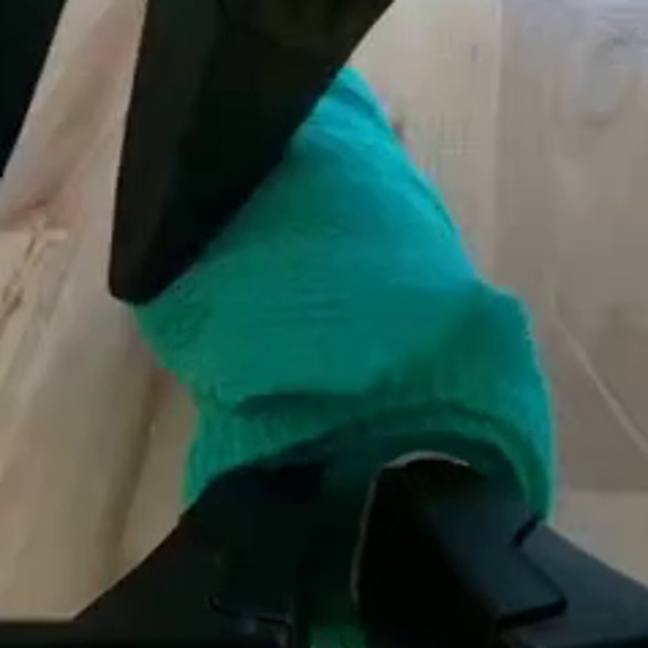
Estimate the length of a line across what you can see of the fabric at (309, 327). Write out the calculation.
Real span ≈ 3.8 cm
Endpoints: (165, 367), (483, 281)
Apparent span = √((483 - 165)² + (367 - 281)²) = 329 px
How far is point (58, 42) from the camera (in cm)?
24.0
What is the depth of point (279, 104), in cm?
9.5
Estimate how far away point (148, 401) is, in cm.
15.1
